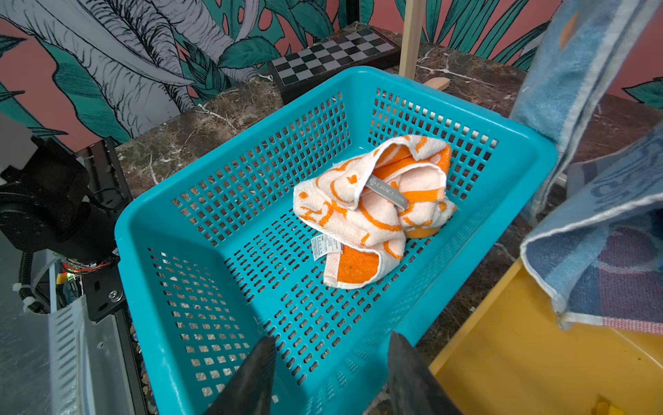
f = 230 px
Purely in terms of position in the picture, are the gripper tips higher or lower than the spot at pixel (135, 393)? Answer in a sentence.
The gripper tips are higher in the picture.
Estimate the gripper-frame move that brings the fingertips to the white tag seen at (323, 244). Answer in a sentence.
Measured from the fingertips in the gripper's frame, the white tag seen at (323, 244) lies 8 millimetres to the left, 71 millimetres down and 176 millimetres forward.
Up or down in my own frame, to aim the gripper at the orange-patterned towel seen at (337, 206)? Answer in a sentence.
In the gripper's frame, pointing straight at the orange-patterned towel seen at (337, 206) requires the gripper to move down.
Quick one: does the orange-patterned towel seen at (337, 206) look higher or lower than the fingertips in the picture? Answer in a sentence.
In the picture, the orange-patterned towel seen at (337, 206) appears higher than the fingertips.
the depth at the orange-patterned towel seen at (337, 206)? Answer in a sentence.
It's about 290 millimetres away.
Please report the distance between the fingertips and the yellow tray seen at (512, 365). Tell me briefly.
My estimate: 208 millimetres.
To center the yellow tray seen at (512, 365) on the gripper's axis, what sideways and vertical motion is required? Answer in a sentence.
The alignment correction needed for the yellow tray seen at (512, 365) in the tool frame is 161 millimetres to the right and 115 millimetres down.
